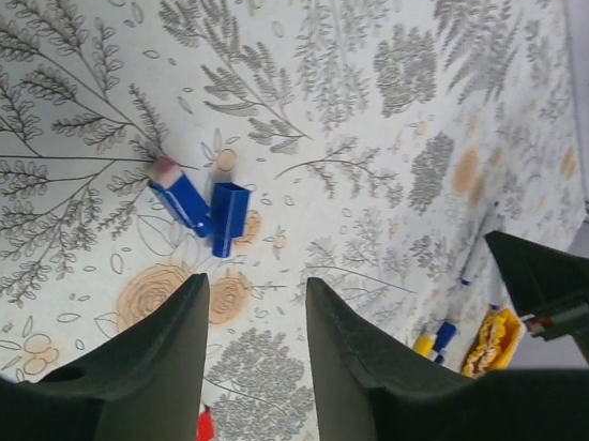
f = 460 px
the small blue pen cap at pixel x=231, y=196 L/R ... Left.
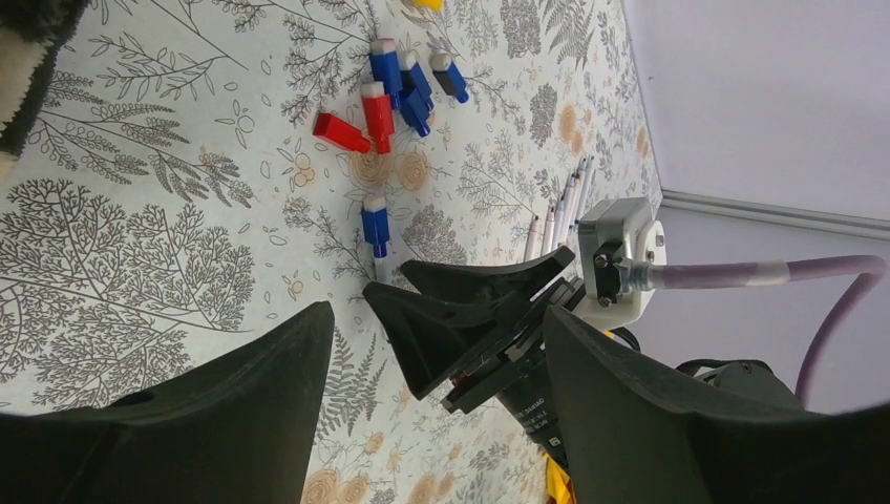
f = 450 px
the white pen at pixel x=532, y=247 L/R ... Right.
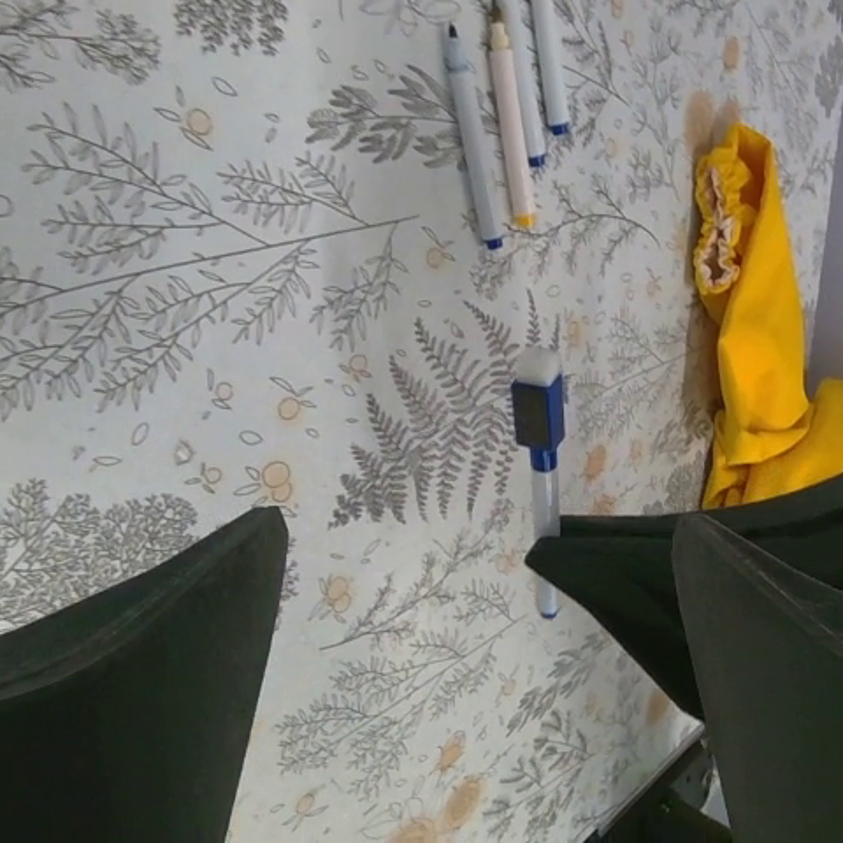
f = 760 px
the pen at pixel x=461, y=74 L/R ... Left.
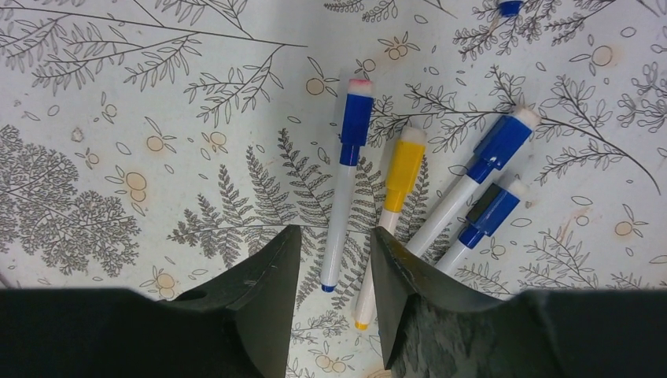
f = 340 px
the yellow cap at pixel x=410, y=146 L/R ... Right.
